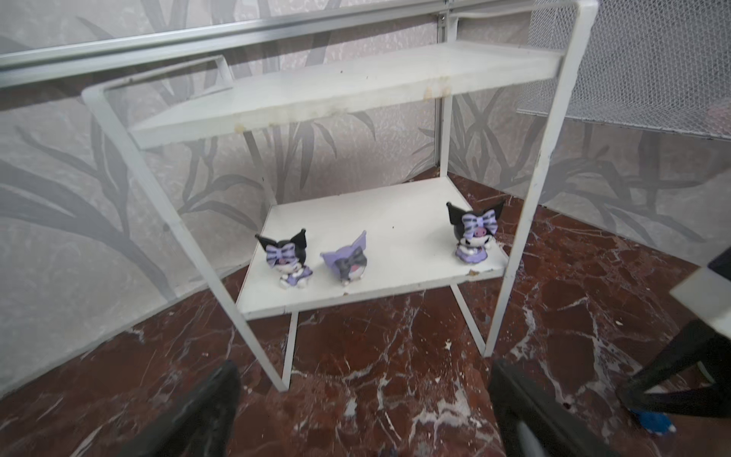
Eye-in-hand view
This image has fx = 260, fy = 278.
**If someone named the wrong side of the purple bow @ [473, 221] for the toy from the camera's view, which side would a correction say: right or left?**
Left

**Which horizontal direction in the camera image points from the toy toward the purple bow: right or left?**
Right

